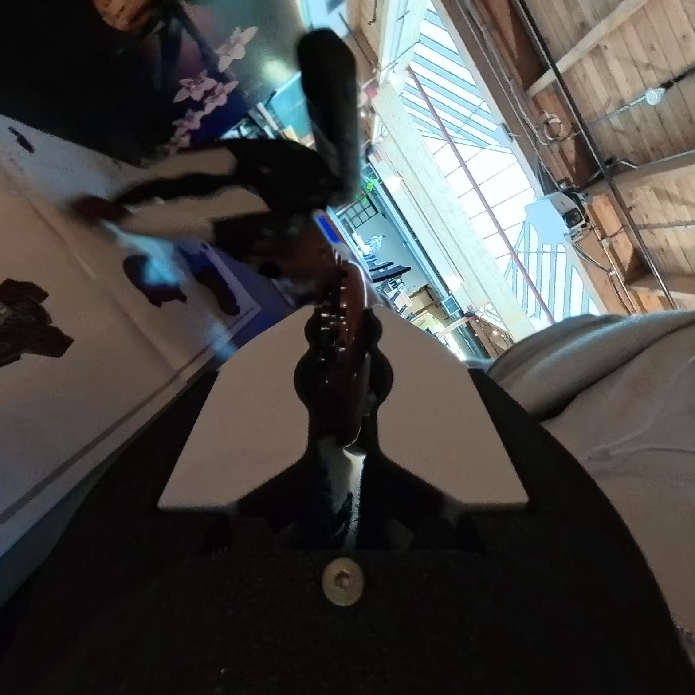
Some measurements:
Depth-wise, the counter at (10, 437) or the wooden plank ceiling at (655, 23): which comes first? The counter
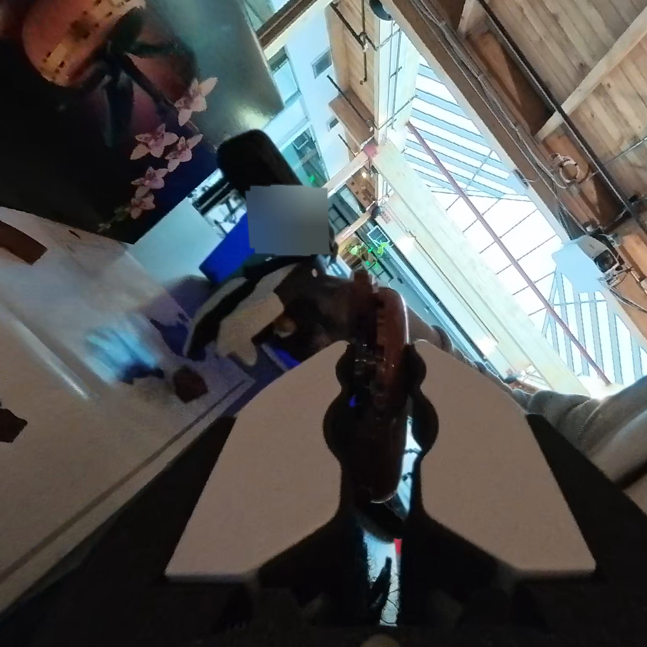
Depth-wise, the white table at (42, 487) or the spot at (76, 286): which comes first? The white table at (42, 487)
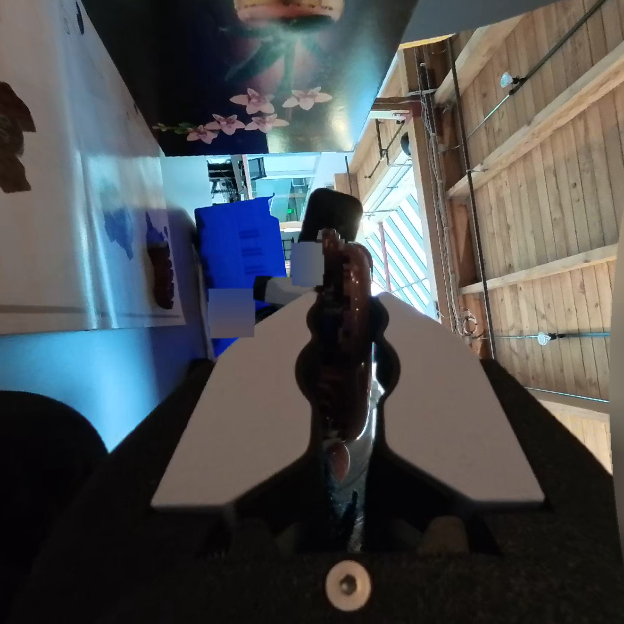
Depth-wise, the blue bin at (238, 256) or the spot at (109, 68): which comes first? The spot at (109, 68)
